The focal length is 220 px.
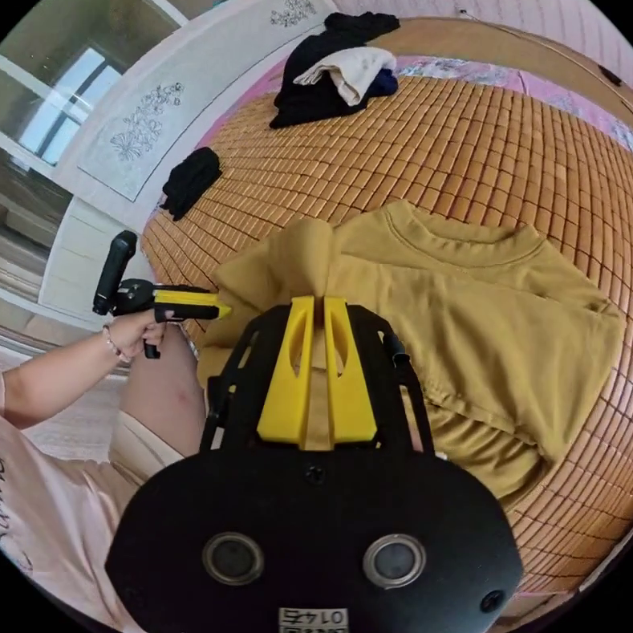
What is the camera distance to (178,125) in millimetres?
642

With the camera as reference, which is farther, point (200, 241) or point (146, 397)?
point (200, 241)

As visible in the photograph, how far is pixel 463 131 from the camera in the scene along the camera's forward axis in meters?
0.25

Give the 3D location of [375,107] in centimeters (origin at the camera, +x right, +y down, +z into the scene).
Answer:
(13.3, -46.3, 35.2)

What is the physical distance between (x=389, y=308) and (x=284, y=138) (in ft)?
1.69

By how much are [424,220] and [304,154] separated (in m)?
0.31

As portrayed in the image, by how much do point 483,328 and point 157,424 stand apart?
52.5cm

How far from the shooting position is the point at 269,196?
0.41m

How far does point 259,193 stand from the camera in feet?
1.41

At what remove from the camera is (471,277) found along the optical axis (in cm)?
21.9

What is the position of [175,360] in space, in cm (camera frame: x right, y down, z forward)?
(-29.8, 9.8, 41.8)

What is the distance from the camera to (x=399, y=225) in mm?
274

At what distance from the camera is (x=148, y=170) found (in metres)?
0.68

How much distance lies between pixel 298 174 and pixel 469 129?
0.34 m

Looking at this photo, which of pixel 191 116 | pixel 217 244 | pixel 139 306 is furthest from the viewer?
pixel 191 116

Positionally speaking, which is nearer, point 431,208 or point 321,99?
point 431,208

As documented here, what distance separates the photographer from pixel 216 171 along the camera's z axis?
555 millimetres
